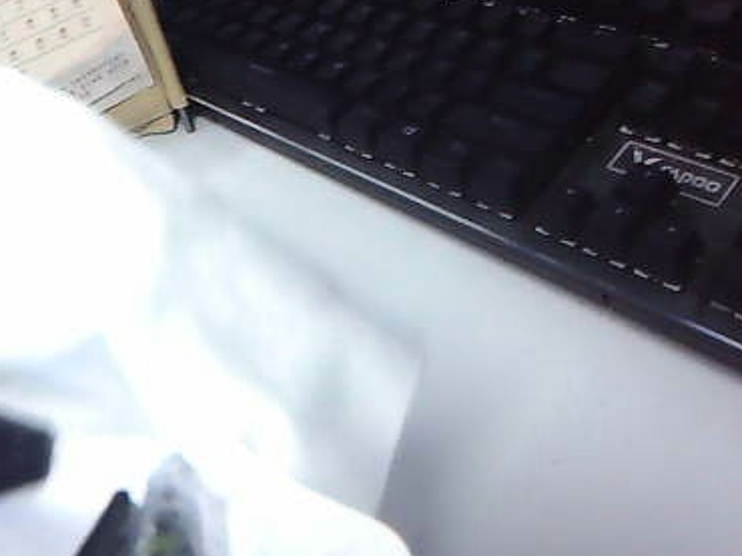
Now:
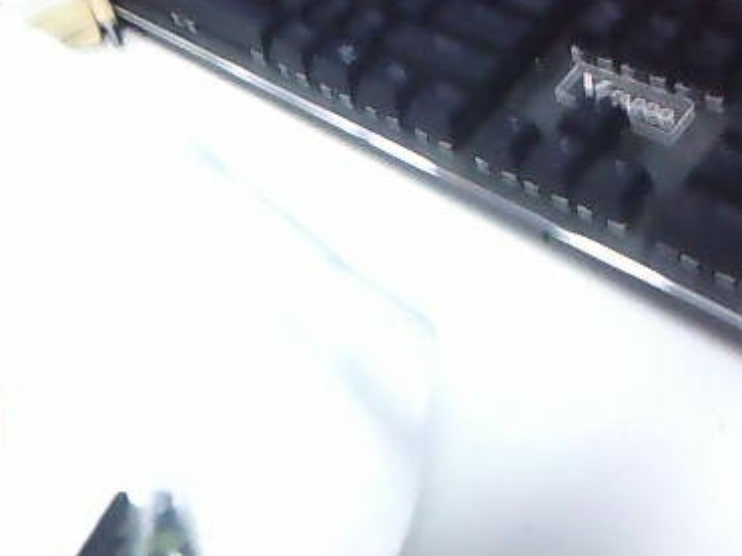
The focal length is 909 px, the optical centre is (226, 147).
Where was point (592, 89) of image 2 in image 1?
[642, 163]
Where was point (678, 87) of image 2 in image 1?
[723, 162]
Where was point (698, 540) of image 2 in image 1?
out of view
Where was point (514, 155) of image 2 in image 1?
[572, 223]
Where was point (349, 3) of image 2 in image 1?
[411, 86]
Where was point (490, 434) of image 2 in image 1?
[559, 484]
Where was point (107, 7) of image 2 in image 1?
[181, 94]
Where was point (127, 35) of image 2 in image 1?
[199, 120]
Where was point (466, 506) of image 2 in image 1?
[538, 551]
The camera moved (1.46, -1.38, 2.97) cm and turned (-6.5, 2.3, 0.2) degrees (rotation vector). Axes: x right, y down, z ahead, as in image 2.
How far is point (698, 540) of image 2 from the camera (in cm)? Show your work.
Match in image 1: out of view, so can't triangulate
Estimated depth ≈ 24.3 cm
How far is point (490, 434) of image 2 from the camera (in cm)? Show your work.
Match in image 1: (559, 484)
Lens distortion: small
With the camera's turn undone = (559, 484) rotated by (6.5, -2.3, -0.2) degrees = (509, 366)
Shift in y = 366 - 434 = -68 px
Pixels from centre = 366 - 147 = 219 px
Depth = (focal length × move down - pixels from centre × move ahead) / shift = (909 × (-1.38) - 219 × 2.97) / (-68) = (-1254.42 - 650.43) / (-68) = -1904.85 / (-68) = 28.0 cm
